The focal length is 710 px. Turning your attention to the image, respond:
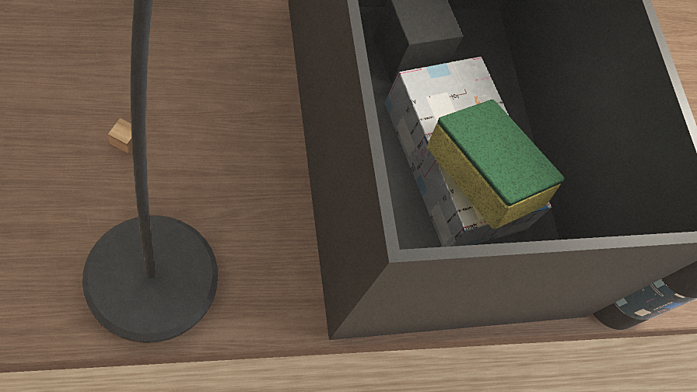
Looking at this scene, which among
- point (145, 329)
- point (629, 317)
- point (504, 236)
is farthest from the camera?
point (504, 236)

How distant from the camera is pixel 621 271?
54.8 centimetres

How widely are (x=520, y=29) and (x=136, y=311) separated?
0.505 metres

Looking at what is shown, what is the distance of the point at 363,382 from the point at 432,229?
77.5cm

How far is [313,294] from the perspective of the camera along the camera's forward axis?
25.95 inches

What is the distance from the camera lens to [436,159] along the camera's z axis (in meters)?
0.655

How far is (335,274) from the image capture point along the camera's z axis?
60.5cm

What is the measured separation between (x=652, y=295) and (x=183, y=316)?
1.342ft

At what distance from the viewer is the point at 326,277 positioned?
0.645 meters

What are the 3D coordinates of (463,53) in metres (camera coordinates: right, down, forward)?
(0.130, -0.162, 0.805)

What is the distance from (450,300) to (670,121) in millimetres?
224

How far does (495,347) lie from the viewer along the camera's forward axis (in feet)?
4.882

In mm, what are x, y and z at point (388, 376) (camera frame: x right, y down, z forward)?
(80, 359, 1419)

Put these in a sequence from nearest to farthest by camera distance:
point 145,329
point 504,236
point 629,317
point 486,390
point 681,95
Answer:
point 681,95 < point 145,329 < point 629,317 < point 504,236 < point 486,390

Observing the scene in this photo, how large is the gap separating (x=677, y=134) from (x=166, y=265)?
0.436m

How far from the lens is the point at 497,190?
0.596 m

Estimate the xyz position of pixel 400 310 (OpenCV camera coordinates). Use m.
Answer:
(0.042, 0.093, 0.574)

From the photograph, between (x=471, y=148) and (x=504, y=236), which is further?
(x=504, y=236)

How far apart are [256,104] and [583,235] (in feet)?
1.147

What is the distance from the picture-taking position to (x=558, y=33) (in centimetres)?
71.6

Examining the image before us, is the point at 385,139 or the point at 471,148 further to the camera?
the point at 385,139

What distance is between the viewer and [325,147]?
24.58 inches
